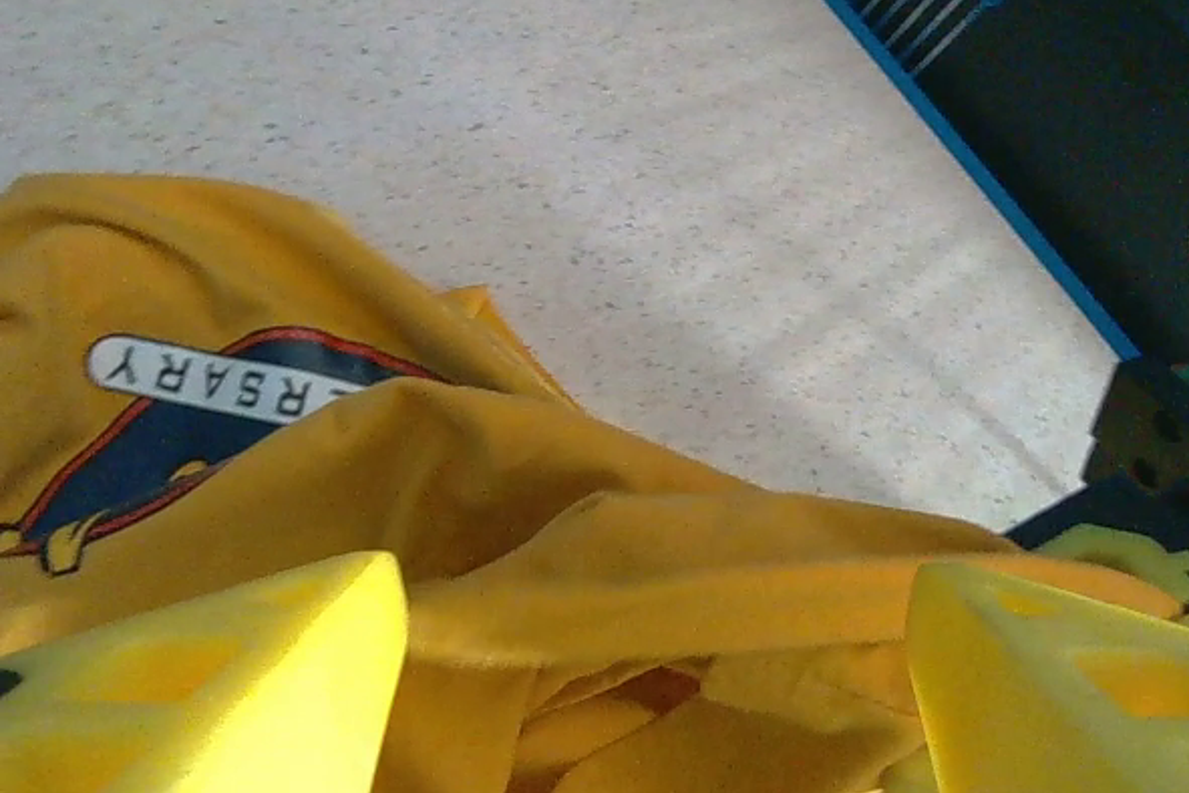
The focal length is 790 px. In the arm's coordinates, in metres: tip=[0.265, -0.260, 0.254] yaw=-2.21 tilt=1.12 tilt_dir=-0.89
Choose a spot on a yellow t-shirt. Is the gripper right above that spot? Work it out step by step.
Yellow t-shirt: pixel (244, 403)
Spot straight below the gripper: (345, 750)
Error right in the picture ≈ -0.062 m
Error up in the picture ≈ 0.095 m
Picture right, in the arm's axes = (cos(yaw), sin(yaw)) = (cos(-2.21), sin(-2.21)) = (-0.597, -0.803)
Picture up, in the arm's axes = (-sin(yaw), cos(yaw)) = (0.803, -0.597)
Move = error right × picture right + error up × picture up = -0.062 × (-0.597, -0.803) + 0.095 × (0.803, -0.597) = (0.113, -0.007) m
Target = tip + move = (0.265, -0.260) + (0.113, -0.007) = (0.378, -0.267) m
Length of the move = √(0.113² + (-0.007)²) = 0.113 m
Lined up (within 0.02 m)? 0.113 ≥ 0.02, so no
